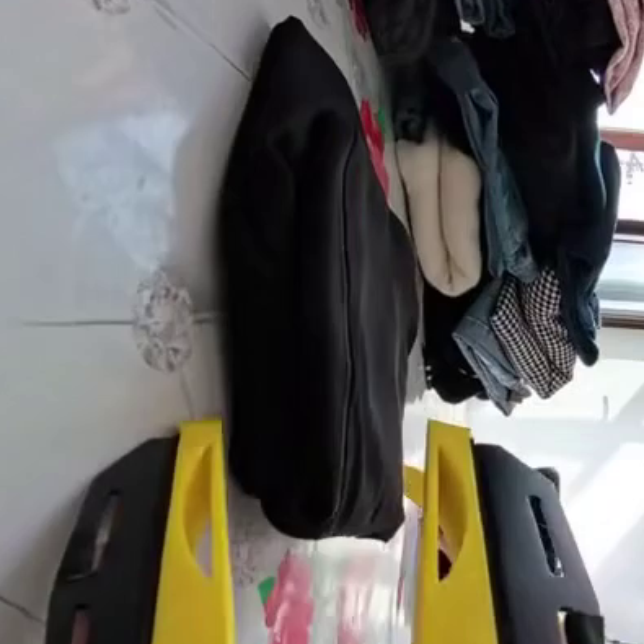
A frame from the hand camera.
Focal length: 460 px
Could you work out the distance between point (x=613, y=356) and point (x=447, y=338)? In cm, please. Leave out the unit.
Answer:
198.1
So how far away from us is point (x=118, y=398) in this picture? In cm, please. Leave out the unit.
Answer:
12.7
Length of the straight line joining point (x=23, y=635) and point (x=111, y=366)? In cm, please. Leave out the unit.
Answer:
7.7
Point (x=613, y=356): less than 340 cm from camera? Reply YES or NO.
Answer:
YES.
Of point (x=30, y=628) and point (x=357, y=595), which has the smaller depth?
Answer:
point (x=30, y=628)
Is point (x=111, y=366) less than 6 cm away from where the picture was taken? Reply YES or NO.
Answer:
NO.
What is the depth value of point (x=23, y=635)? In cm, please. Leave out the unit.
Answer:
7.8
What's the distance from my viewpoint to point (x=447, y=338)? In cm, please. Leave out the unit.
Answer:
81.3
